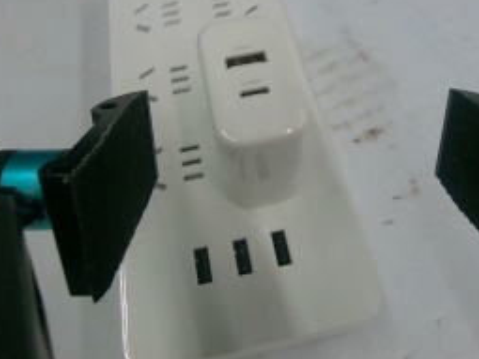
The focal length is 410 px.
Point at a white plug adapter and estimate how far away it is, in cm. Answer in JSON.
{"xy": [247, 49], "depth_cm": 12.6}
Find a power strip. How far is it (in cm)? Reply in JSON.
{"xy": [248, 280], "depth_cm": 13.9}
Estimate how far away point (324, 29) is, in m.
0.236
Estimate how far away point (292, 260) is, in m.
0.142
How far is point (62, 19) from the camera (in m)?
0.242
